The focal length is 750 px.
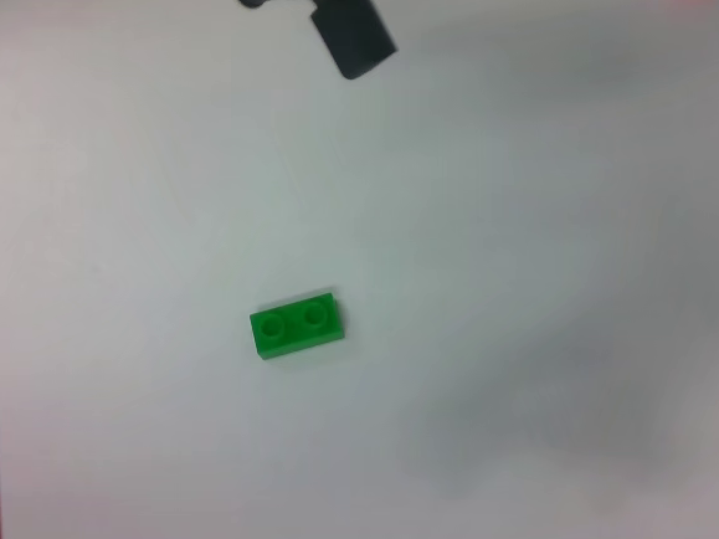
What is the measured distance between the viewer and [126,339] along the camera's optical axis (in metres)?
0.28

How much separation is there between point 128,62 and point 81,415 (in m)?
0.15

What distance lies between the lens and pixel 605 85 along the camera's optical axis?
294 mm

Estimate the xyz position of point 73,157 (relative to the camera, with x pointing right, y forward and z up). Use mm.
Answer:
(-116, 308, 46)

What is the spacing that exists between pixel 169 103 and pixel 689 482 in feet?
0.79

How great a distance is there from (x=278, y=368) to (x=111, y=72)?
0.491 ft

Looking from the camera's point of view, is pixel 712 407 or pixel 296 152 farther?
pixel 296 152

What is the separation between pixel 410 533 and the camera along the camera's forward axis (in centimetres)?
24.6

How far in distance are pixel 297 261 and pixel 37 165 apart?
0.12 m

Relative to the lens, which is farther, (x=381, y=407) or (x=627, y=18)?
(x=627, y=18)

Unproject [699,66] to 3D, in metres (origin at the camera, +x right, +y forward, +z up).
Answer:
(0.131, 0.293, 0.078)

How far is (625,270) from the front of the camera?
26.9cm

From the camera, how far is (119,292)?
0.29 m

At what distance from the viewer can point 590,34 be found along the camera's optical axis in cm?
30.3

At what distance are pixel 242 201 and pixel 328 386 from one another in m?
0.08

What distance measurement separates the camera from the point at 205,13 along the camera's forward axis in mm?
325

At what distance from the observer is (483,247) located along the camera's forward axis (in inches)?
10.92

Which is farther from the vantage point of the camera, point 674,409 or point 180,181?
point 180,181

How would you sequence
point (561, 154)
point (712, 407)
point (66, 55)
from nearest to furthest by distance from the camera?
point (712, 407)
point (561, 154)
point (66, 55)

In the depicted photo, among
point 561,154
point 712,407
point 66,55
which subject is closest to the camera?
point 712,407

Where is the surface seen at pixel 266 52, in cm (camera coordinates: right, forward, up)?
(-3.9, 31.6, 9.1)

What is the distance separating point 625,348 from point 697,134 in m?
0.09

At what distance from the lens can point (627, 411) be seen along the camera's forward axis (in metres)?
0.25
